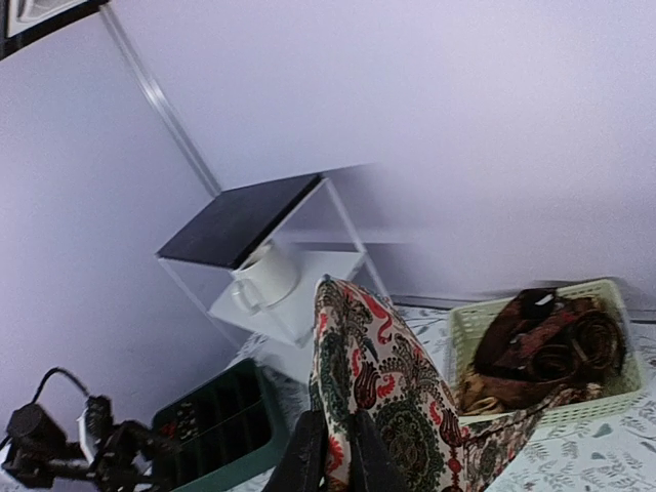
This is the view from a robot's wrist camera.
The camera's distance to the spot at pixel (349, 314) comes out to 0.131 meters.
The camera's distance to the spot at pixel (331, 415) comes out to 0.083 meters.
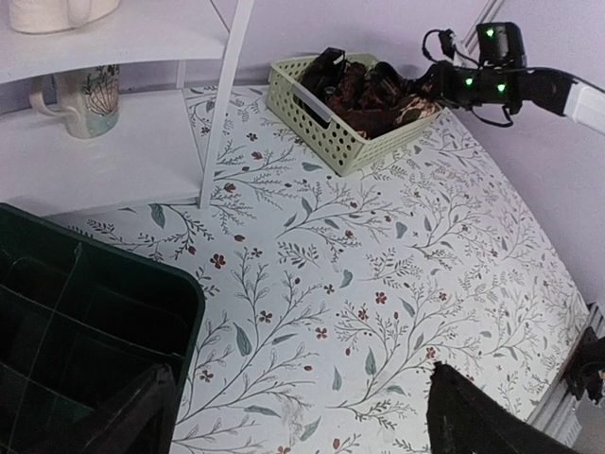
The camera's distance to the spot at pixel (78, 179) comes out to 0.298 meters.
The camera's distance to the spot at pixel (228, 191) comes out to 0.398 meters.
